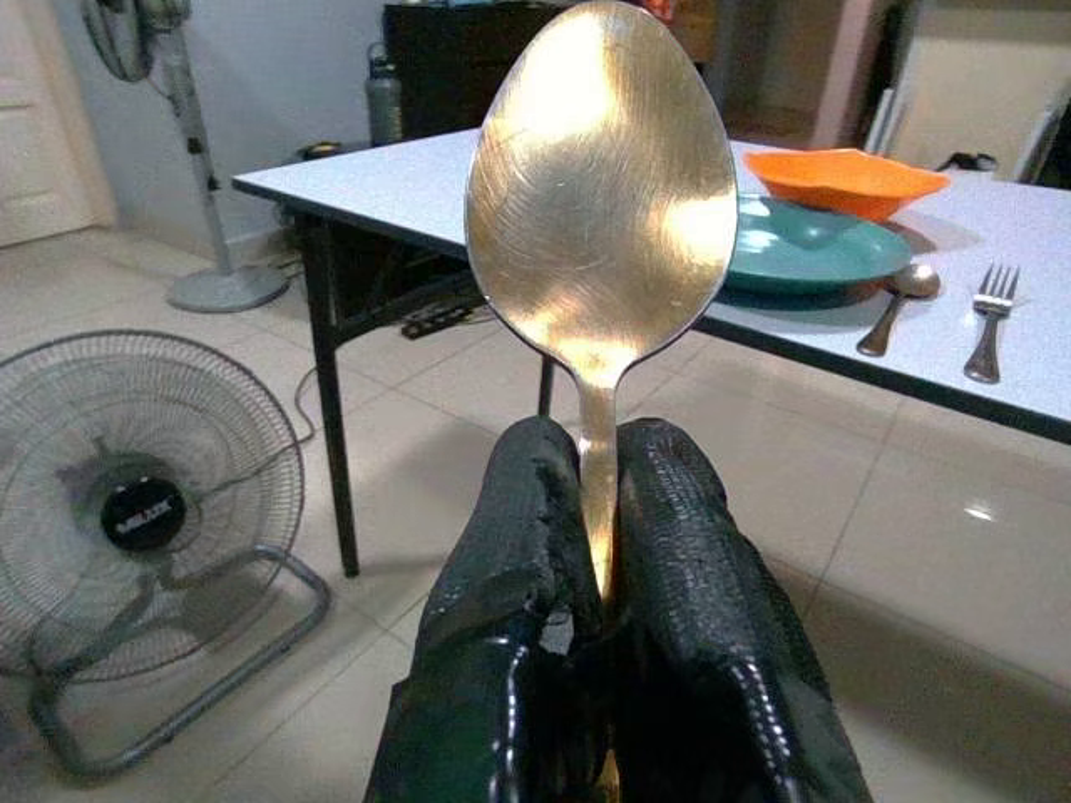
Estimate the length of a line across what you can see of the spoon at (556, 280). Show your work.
Actual span ≈ 4.1 cm
Edges: (468, 249), (688, 328)
Apparent span = √((688 − 468)² + (328 − 249)²) = 234 px
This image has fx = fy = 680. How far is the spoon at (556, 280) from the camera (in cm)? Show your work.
Distance = focal length × actual span ÷ apparent span = 680 × 4.1 ÷ 234 = 11.9 cm
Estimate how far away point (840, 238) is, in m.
0.584
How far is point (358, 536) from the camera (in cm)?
120.5
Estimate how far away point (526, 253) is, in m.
0.114
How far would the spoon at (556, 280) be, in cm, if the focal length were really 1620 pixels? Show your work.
Distance = focal length × actual span ÷ apparent span = 1620 × 4.1 ÷ 234 = 28.4 cm
